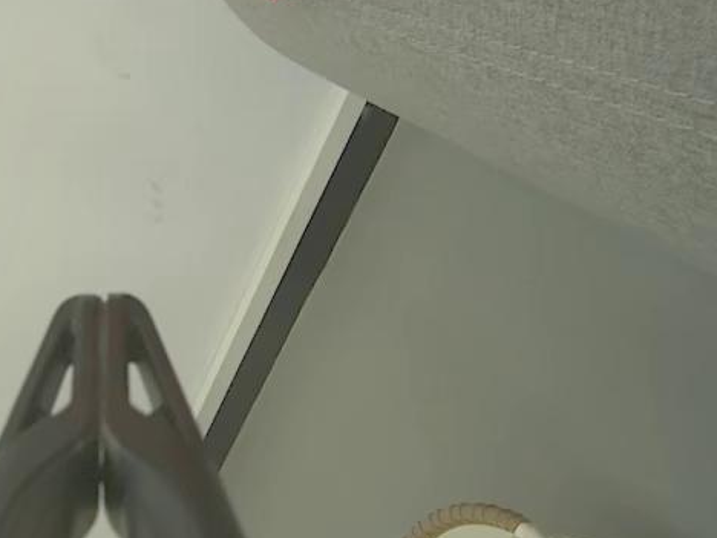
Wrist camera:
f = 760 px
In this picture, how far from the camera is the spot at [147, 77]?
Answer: Roughly 0.623 m.
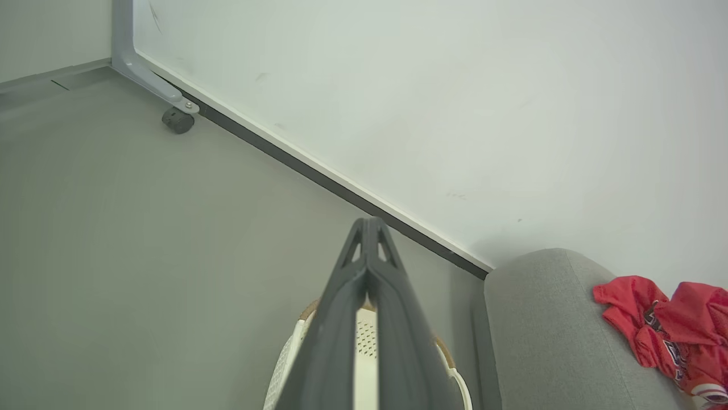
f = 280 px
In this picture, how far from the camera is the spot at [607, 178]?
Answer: Roughly 0.652 m.
